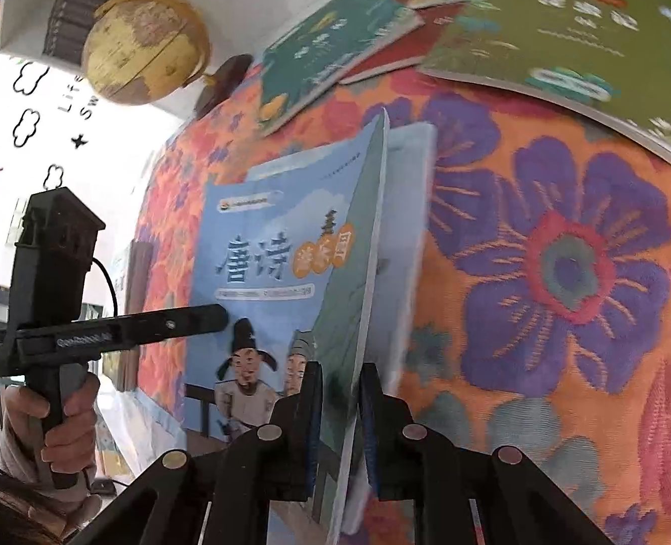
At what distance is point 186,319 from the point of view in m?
0.177

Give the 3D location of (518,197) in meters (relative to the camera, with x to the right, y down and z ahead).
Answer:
(0.077, -0.033, 0.112)

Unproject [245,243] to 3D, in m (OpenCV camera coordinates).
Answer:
(-0.066, -0.021, 0.218)

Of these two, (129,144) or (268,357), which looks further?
(129,144)

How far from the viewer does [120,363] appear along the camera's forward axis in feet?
1.129

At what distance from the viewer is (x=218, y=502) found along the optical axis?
0.049 m

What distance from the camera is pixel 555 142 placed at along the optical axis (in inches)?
4.06

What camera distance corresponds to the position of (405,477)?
6.4 centimetres

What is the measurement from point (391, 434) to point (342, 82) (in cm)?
22.9

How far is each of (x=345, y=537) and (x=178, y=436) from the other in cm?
21.3

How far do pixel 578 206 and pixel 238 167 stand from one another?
0.270 m

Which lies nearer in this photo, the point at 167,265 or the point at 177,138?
the point at 167,265

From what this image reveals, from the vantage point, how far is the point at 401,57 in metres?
0.170

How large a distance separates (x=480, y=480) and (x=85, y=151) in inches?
74.55

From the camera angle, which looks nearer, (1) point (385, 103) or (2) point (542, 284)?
(2) point (542, 284)

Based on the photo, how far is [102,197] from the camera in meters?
1.284

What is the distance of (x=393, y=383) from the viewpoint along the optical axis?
126 millimetres
